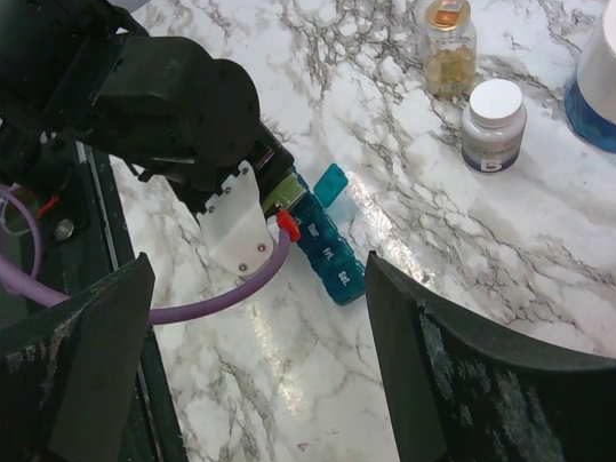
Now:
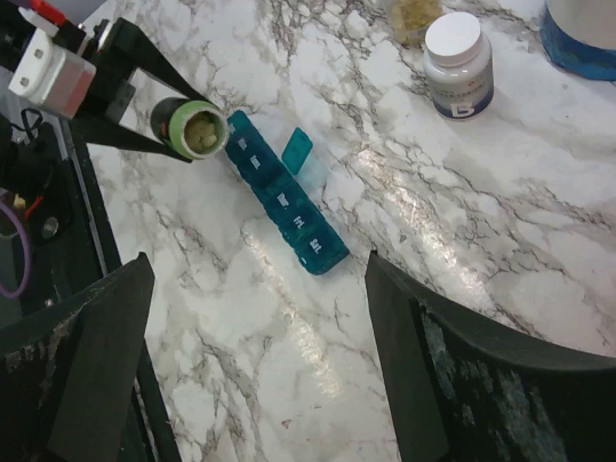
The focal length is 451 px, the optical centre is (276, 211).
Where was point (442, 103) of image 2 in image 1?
[473, 157]
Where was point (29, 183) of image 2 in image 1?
[47, 182]
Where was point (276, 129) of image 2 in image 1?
[306, 160]
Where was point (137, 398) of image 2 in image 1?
[146, 409]
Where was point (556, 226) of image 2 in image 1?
[570, 283]
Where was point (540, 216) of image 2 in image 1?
[556, 271]
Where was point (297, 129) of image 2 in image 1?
[333, 165]
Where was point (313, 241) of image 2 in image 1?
[342, 273]
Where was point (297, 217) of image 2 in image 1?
[327, 249]
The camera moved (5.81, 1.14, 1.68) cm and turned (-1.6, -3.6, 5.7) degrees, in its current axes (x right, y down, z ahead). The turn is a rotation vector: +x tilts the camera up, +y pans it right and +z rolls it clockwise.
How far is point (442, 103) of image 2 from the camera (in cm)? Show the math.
Same point in image 1: (473, 157)
Lens distortion: small
Corrected for the turn = (473, 157) rotated by (1.6, 3.6, -5.7) degrees = (501, 121)
Shift in x = 501 - 442 = 59 px
Pixels from centre = 501 - 276 = 225 px
Depth = (focal length * move right - pixels from centre * move ahead) / shift = (451 * 5.81 - 225 * 1.68) / 59 = (2620.31 - 378) / 59 = 2242.31 / 59 = 38.0 cm
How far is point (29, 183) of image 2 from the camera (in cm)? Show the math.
Same point in image 1: (47, 182)
Lens distortion: small
Corrected for the turn = (47, 182) rotated by (1.6, 3.6, -5.7) degrees = (79, 191)
Shift in x = 79 - 29 = 50 px
Pixels from centre = 79 - 276 = -197 px
Depth = (focal length * move right - pixels from centre * move ahead) / shift = (451 * 5.81 - (-197) * 1.68) / 50 = (2620.31 - (-330.96)) / 50 = 2951.27 / 50 = 59.0 cm
